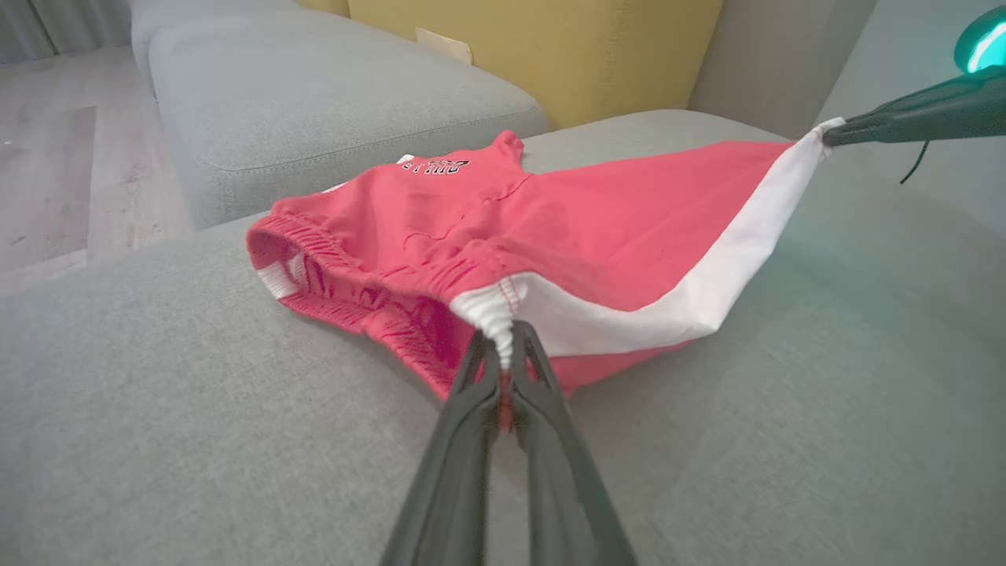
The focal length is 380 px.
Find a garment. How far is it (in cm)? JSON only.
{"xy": [550, 229], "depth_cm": 24.3}
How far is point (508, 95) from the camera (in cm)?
65.0
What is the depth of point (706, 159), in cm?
26.0
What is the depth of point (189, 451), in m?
0.152
